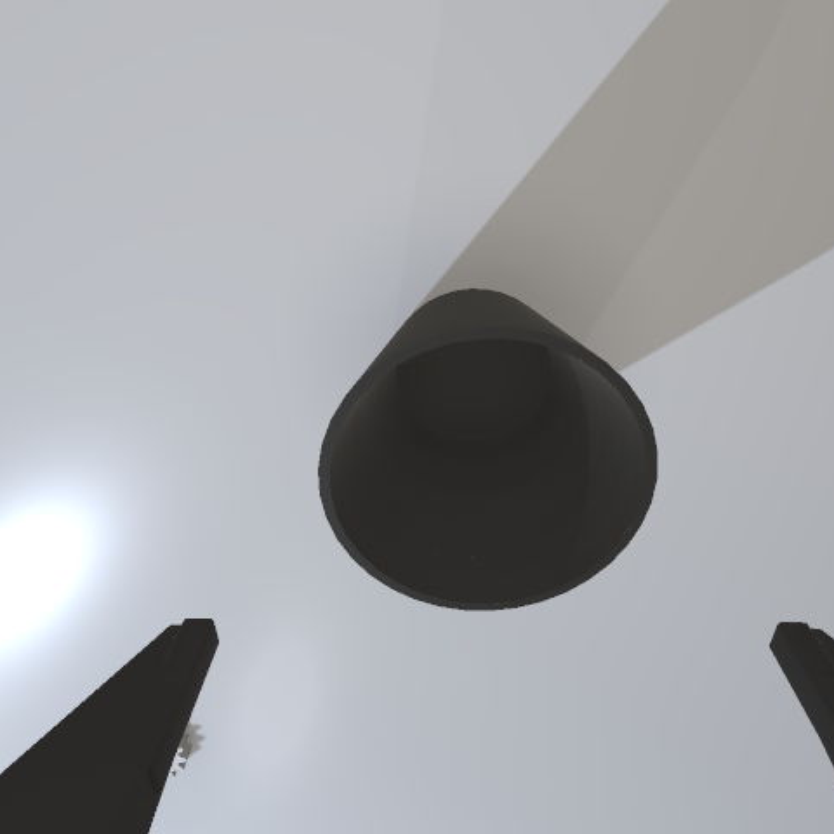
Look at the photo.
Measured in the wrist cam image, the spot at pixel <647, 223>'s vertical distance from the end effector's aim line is 1.9 inches up.
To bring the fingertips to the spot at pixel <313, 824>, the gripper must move 3.4 inches left, 11.6 inches down and 4.6 inches forward.
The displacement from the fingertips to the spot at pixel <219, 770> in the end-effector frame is 5.2 inches left, 9.5 inches down and 4.6 inches forward.
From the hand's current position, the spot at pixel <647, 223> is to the right.
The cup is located 4.6 inches from the end effector's fingertips.
